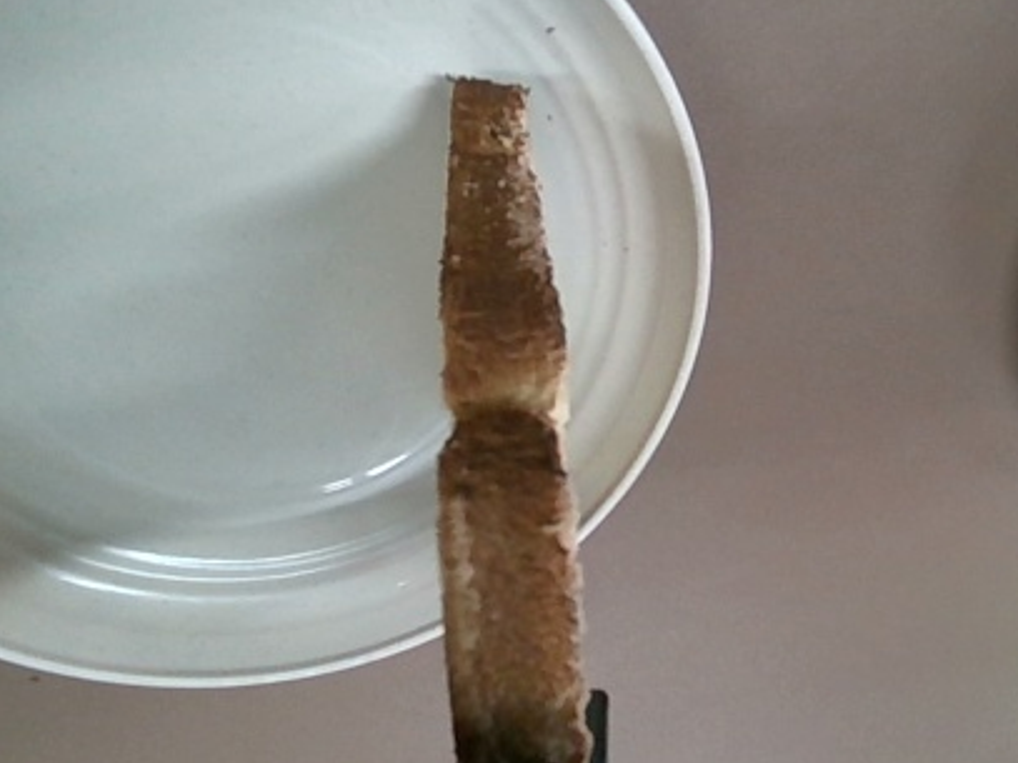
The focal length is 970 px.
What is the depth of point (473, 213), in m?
0.15
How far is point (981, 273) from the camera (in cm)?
29.3
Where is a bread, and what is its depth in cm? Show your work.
Location: (509, 519)
Opposite edges: (442, 448), (562, 440)
Size in the image = √((562 − 442)² + (448 − 440)²) = 120 px
Real size ≈ 1.4 cm
Distance from the camera = focal length × real size / size in the image = 970 × 1.4 / 120 = 11.3 cm
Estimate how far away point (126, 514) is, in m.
0.23
